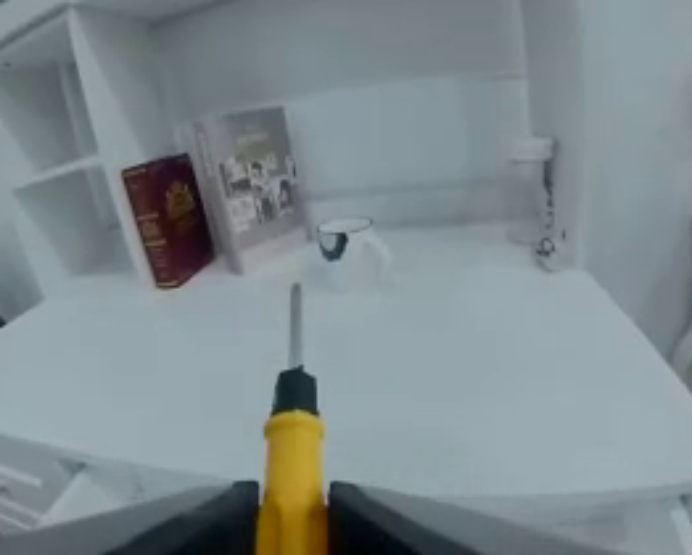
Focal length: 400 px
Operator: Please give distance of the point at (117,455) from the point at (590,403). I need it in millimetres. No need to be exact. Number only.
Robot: 422
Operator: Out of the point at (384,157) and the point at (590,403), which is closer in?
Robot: point at (590,403)
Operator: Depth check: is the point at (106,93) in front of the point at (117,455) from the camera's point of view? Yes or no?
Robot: no
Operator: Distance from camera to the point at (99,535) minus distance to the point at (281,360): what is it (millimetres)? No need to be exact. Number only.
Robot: -373
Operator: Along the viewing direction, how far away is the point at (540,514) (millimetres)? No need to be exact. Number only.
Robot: 248
